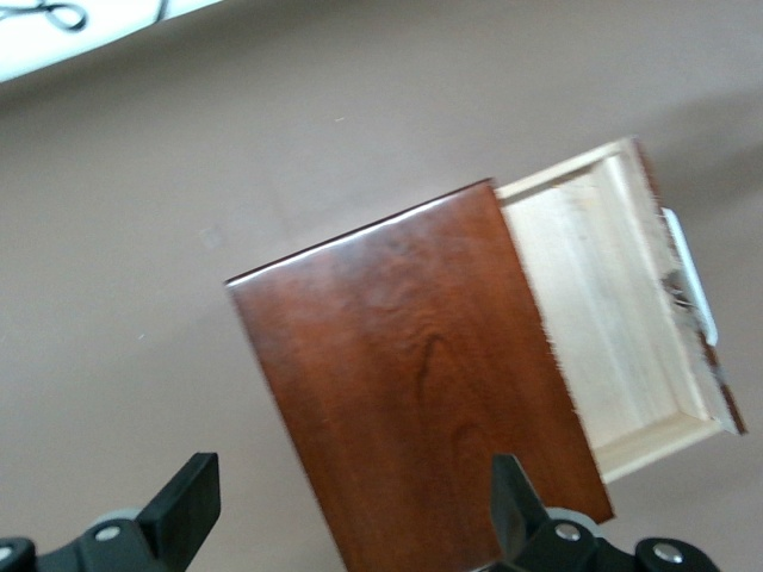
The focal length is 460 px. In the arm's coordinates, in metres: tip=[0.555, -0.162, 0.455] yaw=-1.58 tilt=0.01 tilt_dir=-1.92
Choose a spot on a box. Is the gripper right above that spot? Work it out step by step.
Box: pixel (417, 371)
Going straight down, the gripper lands at: (372, 335)
Error right in the image ≈ 0.040 m
Error up in the image ≈ -0.034 m
Image right, in the arm's axes = (cos(yaw), sin(yaw)) = (cos(-1.58), sin(-1.58)) = (-0.009, -1.000)
Image up, in the arm's axes = (-sin(yaw), cos(yaw)) = (1.000, -0.009)
Move = error right · image right + error up · image up = 0.040 · (-0.009, -1.000) + (-0.034) · (1.000, -0.009) = (-0.034, -0.040) m
New position = tip + move = (0.555, -0.162) + (-0.034, -0.040) = (0.521, -0.202) m
Length of the move = √((-0.034)² + (-0.040)²) = 0.052 m
Lined up (within 0.02 m)? 0.052 ≥ 0.02, so no
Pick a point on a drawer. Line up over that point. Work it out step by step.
Drawer: pixel (613, 310)
Going straight down, the gripper lands at: (372, 335)
Error right in the image ≈ 0.268 m
Error up in the image ≈ 0.003 m
Image right, in the arm's axes = (cos(yaw), sin(yaw)) = (cos(-1.58), sin(-1.58)) = (-0.009, -1.000)
Image up, in the arm's axes = (-sin(yaw), cos(yaw)) = (1.000, -0.009)
Move = error right · image right + error up · image up = 0.268 · (-0.009, -1.000) + 0.003 · (1.000, -0.009) = (0.001, -0.268) m
New position = tip + move = (0.555, -0.162) + (0.001, -0.268) = (0.556, -0.430) m
Length of the move = √(0.001² + (-0.268)²) = 0.268 m
Lined up before the move (within 0.02 m)? 0.268 ≥ 0.02, so no
